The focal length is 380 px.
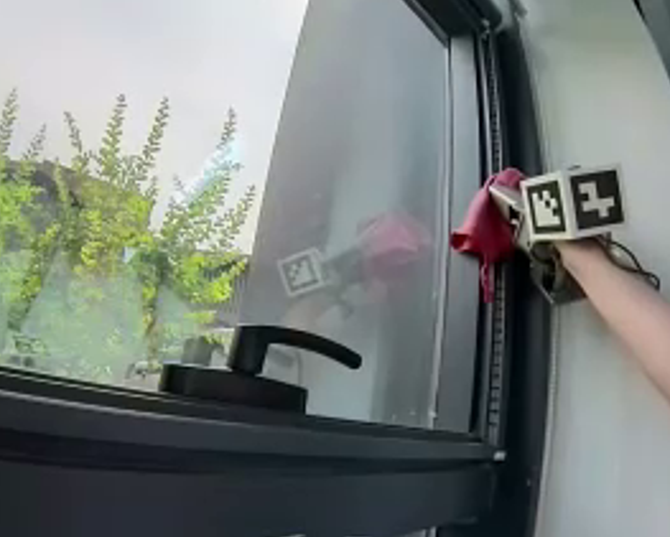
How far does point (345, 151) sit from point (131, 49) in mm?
292

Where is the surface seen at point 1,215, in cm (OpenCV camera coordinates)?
(-26.3, -5.5, 25.3)

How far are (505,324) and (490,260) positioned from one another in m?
0.089

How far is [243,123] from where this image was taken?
414 mm

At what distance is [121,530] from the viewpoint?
150 millimetres

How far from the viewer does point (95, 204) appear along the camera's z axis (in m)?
0.305

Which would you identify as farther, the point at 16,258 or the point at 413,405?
the point at 413,405

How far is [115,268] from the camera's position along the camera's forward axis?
1.002 feet

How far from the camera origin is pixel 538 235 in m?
0.389

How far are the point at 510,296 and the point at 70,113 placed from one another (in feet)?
1.756

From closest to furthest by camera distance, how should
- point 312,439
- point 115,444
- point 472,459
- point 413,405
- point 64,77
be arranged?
1. point 115,444
2. point 312,439
3. point 64,77
4. point 472,459
5. point 413,405

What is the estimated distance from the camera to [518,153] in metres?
0.586

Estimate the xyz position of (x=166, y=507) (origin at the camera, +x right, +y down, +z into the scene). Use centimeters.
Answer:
(-9.1, 12.6, 16.9)

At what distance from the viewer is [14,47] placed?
10.44 inches

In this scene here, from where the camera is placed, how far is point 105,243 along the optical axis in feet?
1.000

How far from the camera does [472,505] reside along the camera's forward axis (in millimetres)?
393

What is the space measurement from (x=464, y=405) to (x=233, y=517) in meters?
0.349

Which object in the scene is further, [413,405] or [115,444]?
[413,405]

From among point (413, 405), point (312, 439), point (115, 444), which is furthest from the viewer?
point (413, 405)

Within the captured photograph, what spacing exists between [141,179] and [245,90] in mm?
167

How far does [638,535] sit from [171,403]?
51.6 centimetres

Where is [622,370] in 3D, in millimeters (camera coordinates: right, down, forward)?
(361, 112, 406)

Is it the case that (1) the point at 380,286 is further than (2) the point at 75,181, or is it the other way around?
(1) the point at 380,286
